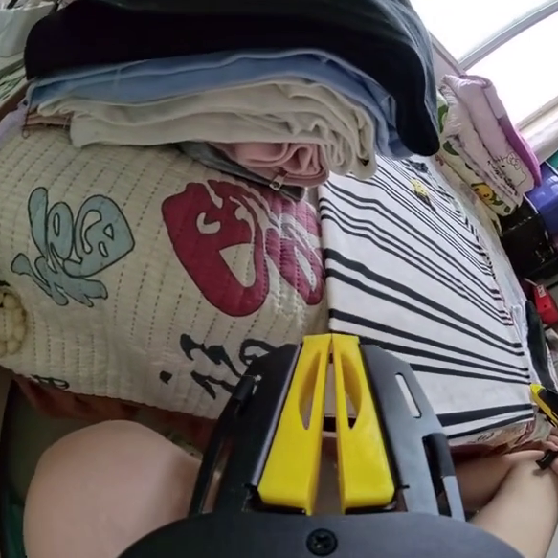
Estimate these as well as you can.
### For the point at (x=466, y=243) and the point at (x=471, y=502), whose distance to the camera is larger? Answer in a sentence.
The point at (x=466, y=243) is deeper.

### Please report the distance between the lens and the point at (x=483, y=209). Measure in millimeters. Tell me briefly.
Somewhere near 1369 mm.

### Between the point at (x=471, y=502) and the point at (x=122, y=198), what's the distance? Measure in millimeters. Tell me briefly.
approx 831 mm

### How much more distant from the viewpoint is the point at (x=327, y=286) than the point at (x=122, y=198)? Measure in millimeters. Tell me briefly.
65 mm, approximately.

### Is it the point at (x=443, y=319) or the point at (x=297, y=90) that's farther from the camera? Answer in a sentence.
I'd go with the point at (x=443, y=319).

